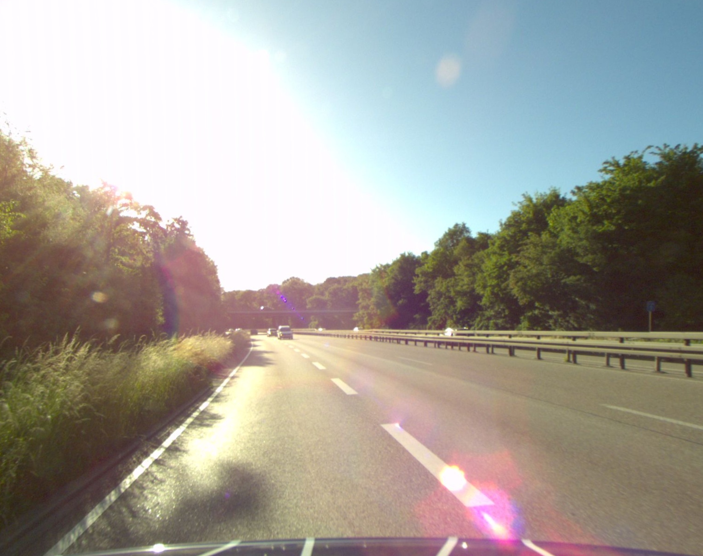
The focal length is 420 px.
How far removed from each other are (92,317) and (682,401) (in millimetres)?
15512

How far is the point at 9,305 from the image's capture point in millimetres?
9759

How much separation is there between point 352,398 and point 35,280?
8571mm

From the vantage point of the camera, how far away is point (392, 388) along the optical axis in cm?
1109

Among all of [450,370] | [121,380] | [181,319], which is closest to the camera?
[121,380]

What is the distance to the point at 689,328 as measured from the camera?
29.5 m

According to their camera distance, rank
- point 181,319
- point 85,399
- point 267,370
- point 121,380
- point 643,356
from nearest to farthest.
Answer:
point 85,399, point 121,380, point 643,356, point 267,370, point 181,319

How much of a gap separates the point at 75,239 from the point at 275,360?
40.5 ft

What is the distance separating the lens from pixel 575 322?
123 ft

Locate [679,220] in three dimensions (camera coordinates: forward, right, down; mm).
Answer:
(32249, 22335, -3634)

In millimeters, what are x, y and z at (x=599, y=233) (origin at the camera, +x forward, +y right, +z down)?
(34136, 18244, -3007)

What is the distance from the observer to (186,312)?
35.4m

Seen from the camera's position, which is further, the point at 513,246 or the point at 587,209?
the point at 513,246

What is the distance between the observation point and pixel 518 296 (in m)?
42.1

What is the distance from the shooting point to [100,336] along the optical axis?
13799mm

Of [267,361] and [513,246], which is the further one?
[513,246]

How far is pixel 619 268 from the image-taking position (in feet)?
104

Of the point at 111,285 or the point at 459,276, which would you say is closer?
the point at 111,285

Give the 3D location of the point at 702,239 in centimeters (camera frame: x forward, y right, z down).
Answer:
(3156, 2344, -235)

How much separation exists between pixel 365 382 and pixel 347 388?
1360 mm

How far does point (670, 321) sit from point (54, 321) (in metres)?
34.9

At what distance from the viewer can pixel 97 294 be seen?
14.7m

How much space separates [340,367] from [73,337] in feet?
31.6
